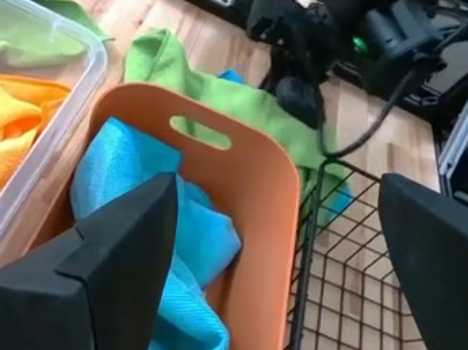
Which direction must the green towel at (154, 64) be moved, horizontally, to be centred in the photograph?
right
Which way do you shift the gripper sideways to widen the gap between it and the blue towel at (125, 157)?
right
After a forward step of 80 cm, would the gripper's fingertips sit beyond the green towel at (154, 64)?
yes
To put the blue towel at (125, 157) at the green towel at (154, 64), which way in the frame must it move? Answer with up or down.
up
